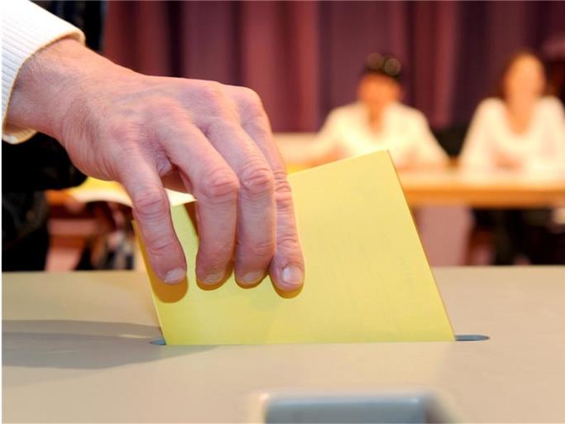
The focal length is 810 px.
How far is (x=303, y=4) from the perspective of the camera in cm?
524

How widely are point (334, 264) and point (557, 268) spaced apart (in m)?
0.45

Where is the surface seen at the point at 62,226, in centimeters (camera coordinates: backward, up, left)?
(-500, -9, 135)

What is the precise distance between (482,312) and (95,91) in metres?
0.39

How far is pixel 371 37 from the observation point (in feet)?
17.7

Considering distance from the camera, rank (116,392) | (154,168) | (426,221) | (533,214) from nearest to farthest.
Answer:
(116,392)
(154,168)
(533,214)
(426,221)

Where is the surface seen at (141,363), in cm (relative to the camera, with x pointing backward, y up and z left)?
(-55, -10, 10)

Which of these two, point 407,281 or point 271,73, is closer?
point 407,281

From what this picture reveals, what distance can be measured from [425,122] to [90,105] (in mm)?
4464

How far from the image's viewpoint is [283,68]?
5.41 m

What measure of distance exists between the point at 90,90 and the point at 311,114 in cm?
483

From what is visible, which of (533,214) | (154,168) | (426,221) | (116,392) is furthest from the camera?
(426,221)

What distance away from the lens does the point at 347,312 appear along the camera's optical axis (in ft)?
2.01

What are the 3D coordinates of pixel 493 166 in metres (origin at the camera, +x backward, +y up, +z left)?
(-4.25, 0.24, -1.10)

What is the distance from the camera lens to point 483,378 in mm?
514

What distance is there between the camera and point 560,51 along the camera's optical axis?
203 inches

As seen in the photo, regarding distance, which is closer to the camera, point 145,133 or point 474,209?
point 145,133

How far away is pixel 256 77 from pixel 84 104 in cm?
484

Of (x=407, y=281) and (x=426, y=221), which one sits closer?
(x=407, y=281)

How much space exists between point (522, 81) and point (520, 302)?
12.3ft

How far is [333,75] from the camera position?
542 centimetres

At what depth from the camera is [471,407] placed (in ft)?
1.50

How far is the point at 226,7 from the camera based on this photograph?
5392 millimetres
